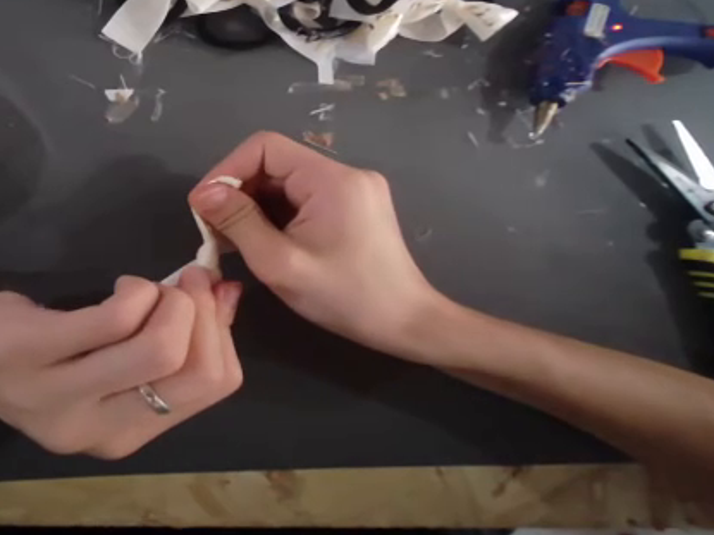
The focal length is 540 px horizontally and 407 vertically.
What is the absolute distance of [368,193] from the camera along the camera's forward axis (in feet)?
0.762

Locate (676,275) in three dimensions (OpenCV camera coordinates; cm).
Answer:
(17.0, -0.2, 37.8)

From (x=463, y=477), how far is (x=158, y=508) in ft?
0.500

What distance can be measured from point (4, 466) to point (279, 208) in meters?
0.209

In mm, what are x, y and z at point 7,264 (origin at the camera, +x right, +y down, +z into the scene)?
(-170, 3, 245)

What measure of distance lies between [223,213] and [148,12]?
16.0 centimetres

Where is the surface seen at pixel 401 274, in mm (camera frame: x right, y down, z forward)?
(16, 2, 248)

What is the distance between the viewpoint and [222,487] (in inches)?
11.86

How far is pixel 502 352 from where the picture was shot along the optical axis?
266 mm

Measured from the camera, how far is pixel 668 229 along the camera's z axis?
0.374 meters

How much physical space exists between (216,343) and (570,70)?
0.270 metres

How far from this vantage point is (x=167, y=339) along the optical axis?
0.597ft

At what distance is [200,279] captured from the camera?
224mm

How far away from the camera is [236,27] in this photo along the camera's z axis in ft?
0.890

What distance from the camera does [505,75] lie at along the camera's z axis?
331 millimetres

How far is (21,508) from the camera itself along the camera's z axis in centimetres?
27.0
